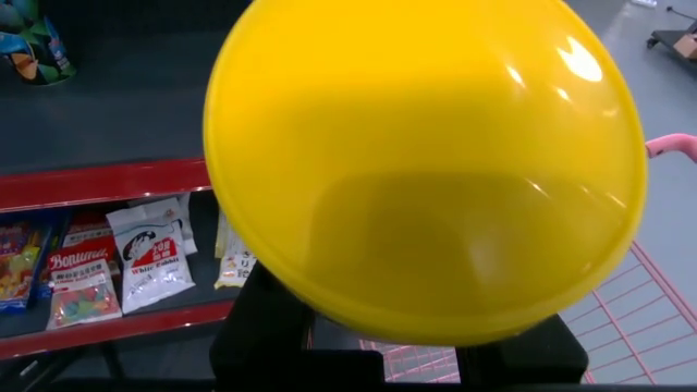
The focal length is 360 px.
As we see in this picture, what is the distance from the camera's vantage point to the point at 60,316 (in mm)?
686

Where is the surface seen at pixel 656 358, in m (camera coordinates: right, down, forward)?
(0.997, 0.491, 1.146)

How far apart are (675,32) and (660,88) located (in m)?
0.564

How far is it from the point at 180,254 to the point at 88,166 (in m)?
0.387

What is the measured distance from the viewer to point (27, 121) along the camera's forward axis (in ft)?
1.399

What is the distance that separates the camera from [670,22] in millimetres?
2612

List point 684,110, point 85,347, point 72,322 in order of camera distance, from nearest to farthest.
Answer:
point 72,322 < point 85,347 < point 684,110

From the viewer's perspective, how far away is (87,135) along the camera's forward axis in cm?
41.3

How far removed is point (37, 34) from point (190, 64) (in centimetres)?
16.6

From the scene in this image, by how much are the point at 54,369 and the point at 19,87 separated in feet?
2.788

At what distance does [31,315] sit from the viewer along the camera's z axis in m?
0.691

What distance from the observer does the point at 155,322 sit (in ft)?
2.338

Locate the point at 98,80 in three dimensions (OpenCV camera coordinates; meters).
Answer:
(-0.327, -0.166, 0.481)

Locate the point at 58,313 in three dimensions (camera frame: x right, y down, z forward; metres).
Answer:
(-0.538, 0.207, 0.687)

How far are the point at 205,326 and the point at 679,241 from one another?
1.795 meters

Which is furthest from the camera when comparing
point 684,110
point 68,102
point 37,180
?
point 684,110

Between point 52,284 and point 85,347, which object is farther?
point 85,347

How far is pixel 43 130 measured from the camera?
41.9 centimetres

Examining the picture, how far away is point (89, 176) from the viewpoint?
0.382 metres

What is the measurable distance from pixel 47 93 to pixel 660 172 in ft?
7.023

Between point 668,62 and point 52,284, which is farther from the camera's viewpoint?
point 668,62

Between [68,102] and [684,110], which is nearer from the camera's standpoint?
[68,102]

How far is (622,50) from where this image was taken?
231.2 centimetres
